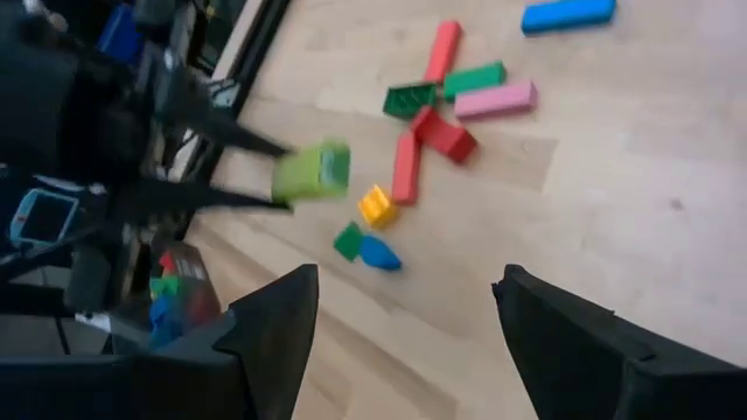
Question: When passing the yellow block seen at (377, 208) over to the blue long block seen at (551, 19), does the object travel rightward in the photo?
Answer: Yes.

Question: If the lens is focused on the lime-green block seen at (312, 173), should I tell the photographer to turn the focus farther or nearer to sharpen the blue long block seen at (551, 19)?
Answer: Farther.

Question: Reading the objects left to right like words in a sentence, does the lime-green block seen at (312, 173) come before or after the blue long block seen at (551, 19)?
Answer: Before.

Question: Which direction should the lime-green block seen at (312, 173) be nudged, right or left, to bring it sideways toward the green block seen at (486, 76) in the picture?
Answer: Right.

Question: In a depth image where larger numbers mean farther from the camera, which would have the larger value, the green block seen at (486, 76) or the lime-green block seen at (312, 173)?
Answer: The green block.

